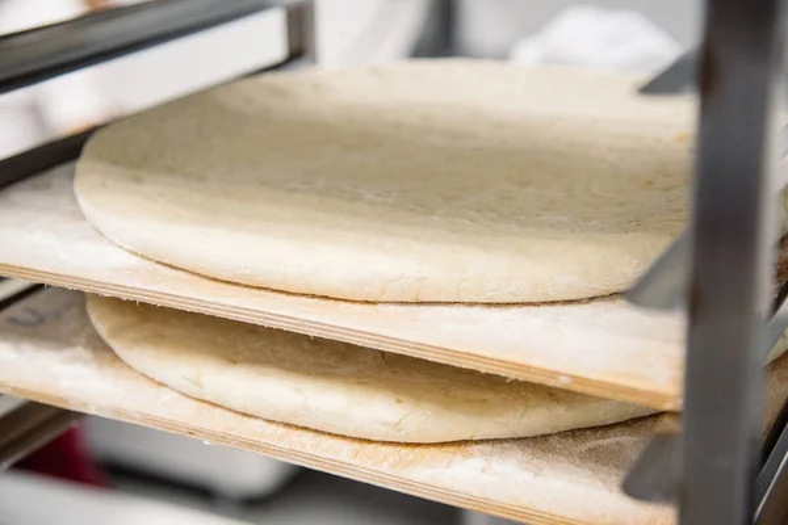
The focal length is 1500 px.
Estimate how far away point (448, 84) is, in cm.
135.4
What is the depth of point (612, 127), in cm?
121.1
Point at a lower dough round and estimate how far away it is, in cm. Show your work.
Location: (336, 379)
Edges: (96, 328), (652, 411)
Apparent span = sqrt((652 - 96)**2 + (411 - 328)**2) = 562 px
Real span ~ 37.0 cm
Distance from the camera = focal length * real span / apparent span = 1500 * 37.0 / 562 = 98.8 cm
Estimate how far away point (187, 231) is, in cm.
98.5
